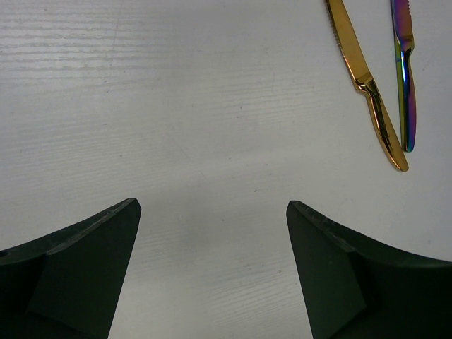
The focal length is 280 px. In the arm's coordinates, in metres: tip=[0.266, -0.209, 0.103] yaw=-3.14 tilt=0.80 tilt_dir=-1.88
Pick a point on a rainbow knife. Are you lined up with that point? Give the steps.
Rainbow knife: at (404, 38)
Going straight down, the gripper lands at: (185, 180)
Gap right in the picture ≈ 0.209 m
Gap up in the picture ≈ 0.132 m
Picture right, in the arm's axes = (cos(yaw), sin(yaw)) = (cos(-3.14), sin(-3.14)) = (-1.000, -0.002)
Picture up, in the arm's axes = (-sin(yaw), cos(yaw)) = (0.002, -1.000)
Move = gap right × picture right + gap up × picture up = 0.209 × (-1.000, -0.002) + 0.132 × (0.002, -1.000) = (-0.209, -0.132) m
Goal = tip + move = (0.266, -0.209) + (-0.209, -0.132) = (0.057, -0.341) m
Distance to move = √((-0.209)² + (-0.132)²) = 0.247 m
Lined up (within 0.02 m)? 0.247 ≥ 0.02, so no
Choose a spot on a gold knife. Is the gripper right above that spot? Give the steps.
Gold knife: at (361, 77)
Going straight down, the gripper lands at: (185, 180)
Gap right in the picture ≈ 0.164 m
Gap up in the picture ≈ 0.093 m
Picture right, in the arm's axes = (cos(yaw), sin(yaw)) = (cos(-3.14), sin(-3.14)) = (-1.000, -0.002)
Picture up, in the arm's axes = (-sin(yaw), cos(yaw)) = (0.002, -1.000)
Move = gap right × picture right + gap up × picture up = 0.164 × (-1.000, -0.002) + 0.093 × (0.002, -1.000) = (-0.164, -0.093) m
Goal = tip + move = (0.266, -0.209) + (-0.164, -0.093) = (0.102, -0.302) m
Distance to move = √((-0.164)² + (-0.093)²) = 0.189 m
Lined up (within 0.02 m)? 0.189 ≥ 0.02, so no
